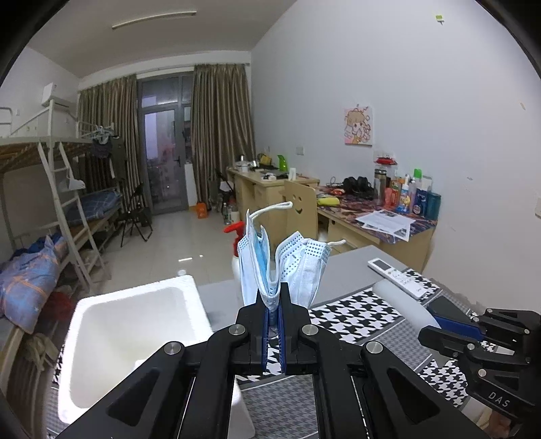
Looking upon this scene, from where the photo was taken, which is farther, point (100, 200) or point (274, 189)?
point (100, 200)

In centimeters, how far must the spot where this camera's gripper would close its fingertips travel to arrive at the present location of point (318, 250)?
4.3

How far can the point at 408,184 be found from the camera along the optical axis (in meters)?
1.00

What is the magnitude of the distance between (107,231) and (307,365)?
10.885 feet

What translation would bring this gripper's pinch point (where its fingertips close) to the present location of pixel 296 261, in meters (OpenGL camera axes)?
(0.016, 0.017, -0.007)

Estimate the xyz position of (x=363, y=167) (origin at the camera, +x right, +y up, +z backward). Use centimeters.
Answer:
(68.5, 50.6, -139.3)

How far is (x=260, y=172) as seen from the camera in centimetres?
244.8

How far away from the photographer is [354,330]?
1.118ft

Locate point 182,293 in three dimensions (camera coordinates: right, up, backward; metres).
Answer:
(-0.106, -0.069, -0.222)

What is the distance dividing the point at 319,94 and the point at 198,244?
6.889ft

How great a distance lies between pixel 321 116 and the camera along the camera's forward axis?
1.69m

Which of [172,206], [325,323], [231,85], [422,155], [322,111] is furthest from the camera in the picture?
[172,206]

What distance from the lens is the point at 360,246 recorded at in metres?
0.84

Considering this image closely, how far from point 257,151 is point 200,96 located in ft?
4.87

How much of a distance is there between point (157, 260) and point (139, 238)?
861 mm

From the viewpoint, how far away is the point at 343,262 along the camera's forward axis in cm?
56.9

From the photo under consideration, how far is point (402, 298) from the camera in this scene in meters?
0.15

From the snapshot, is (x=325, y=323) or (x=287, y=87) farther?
(x=287, y=87)

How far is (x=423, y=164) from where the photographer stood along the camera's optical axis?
3.032 ft

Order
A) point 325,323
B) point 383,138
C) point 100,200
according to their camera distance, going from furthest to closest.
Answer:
point 100,200 → point 383,138 → point 325,323

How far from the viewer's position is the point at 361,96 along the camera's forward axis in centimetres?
118.5

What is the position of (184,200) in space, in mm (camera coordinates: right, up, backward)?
(-1633, 656, -3605)

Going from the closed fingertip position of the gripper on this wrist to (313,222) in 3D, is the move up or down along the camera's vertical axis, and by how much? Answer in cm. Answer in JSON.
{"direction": "up", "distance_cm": 10.7}

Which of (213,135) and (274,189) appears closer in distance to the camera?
(274,189)

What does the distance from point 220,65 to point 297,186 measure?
3.35 meters

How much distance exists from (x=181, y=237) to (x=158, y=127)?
215.1cm

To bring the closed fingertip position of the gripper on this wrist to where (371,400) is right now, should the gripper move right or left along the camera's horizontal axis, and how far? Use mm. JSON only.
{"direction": "right", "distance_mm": 33}
